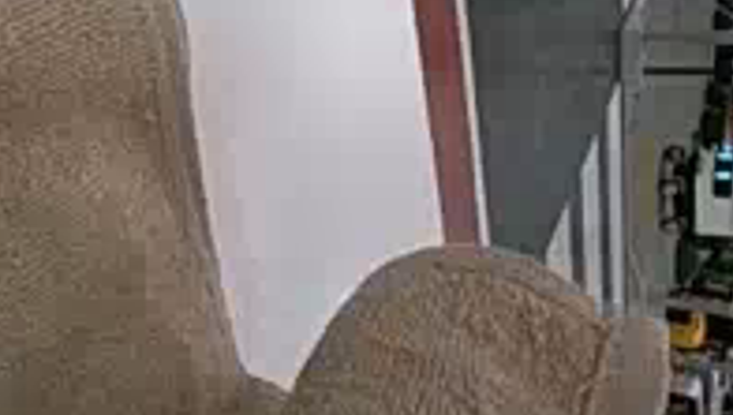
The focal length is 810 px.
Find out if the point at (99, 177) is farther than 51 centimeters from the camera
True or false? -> False
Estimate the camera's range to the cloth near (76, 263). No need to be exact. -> I'd estimate 23 centimeters.
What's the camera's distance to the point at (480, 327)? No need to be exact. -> I'd estimate 23 centimeters.
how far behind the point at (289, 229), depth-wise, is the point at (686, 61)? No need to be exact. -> I'd say 663 centimeters.
